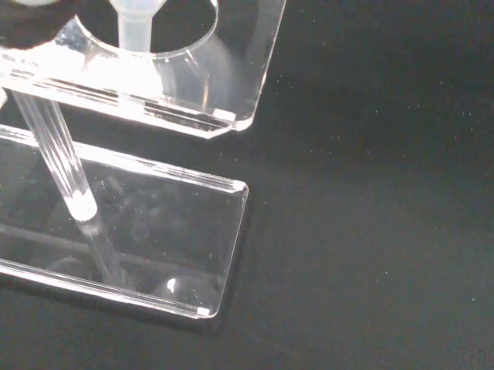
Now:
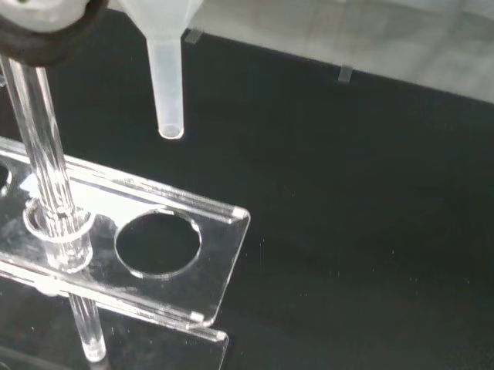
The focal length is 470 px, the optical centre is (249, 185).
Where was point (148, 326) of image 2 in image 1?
[148, 179]
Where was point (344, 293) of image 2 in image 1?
[385, 132]
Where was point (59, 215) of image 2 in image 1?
out of view
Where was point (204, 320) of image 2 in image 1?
[237, 120]
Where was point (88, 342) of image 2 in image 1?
[71, 195]
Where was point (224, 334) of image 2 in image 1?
[243, 184]
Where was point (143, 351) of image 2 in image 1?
[144, 207]
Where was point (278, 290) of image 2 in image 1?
[303, 132]
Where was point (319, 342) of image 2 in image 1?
[357, 189]
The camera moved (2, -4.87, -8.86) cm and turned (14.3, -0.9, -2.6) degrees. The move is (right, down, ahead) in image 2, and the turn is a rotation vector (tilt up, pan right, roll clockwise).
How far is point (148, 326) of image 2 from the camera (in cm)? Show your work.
In image 1: (148, 179)
Lens distortion: small
Corrected for the turn = (148, 179) rotated by (-14.3, 0.9, 2.6) degrees = (151, 294)
Shift in y = 294 - 326 = -32 px
Pixels from centre = 294 - 185 = 109 px
Depth = (focal length * move down - pixels from centre * move ahead) / shift = (470 * (-4.87) - 109 * (-8.86)) / (-32) = (-2288.9 - (-965.74)) / (-32) = -1323.16 / (-32) = 41.3 cm
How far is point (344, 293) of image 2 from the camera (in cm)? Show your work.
In image 1: (385, 132)
Lens distortion: small
Corrected for the turn = (385, 132) rotated by (-14.3, 0.9, 2.6) degrees = (393, 256)
Shift in x = 393 - 344 = 49 px
Pixels from centre = 393 - 249 = 144 px
Depth = (focal length * move right - pixels from centre * move ahead) / shift = (470 * 2 - 144 * (-8.86)) / 49 = (940 - (-1275.84)) / 49 = 2215.84 / 49 = 45.2 cm
